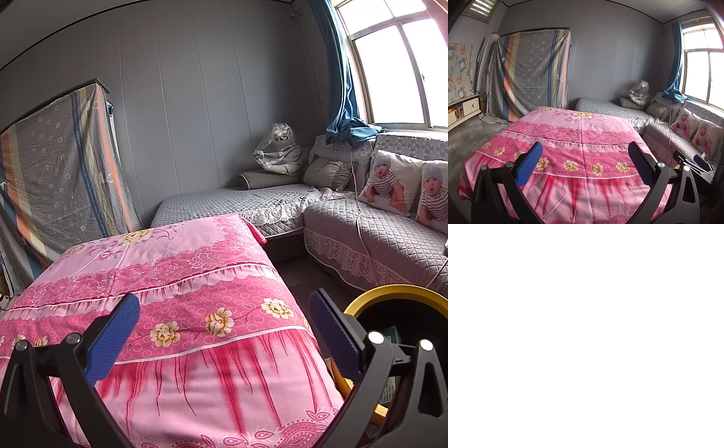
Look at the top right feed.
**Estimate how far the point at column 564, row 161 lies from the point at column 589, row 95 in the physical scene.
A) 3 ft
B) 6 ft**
B)

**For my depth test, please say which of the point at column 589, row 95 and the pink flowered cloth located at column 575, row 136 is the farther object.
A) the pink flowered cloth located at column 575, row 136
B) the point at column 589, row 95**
B)

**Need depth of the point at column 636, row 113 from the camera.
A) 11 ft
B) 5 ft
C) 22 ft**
B)

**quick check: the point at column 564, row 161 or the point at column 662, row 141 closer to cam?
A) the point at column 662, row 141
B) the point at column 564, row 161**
B)

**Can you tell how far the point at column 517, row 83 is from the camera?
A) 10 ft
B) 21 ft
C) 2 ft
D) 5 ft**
D)

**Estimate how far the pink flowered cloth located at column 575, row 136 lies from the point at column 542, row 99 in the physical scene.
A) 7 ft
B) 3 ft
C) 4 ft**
C)

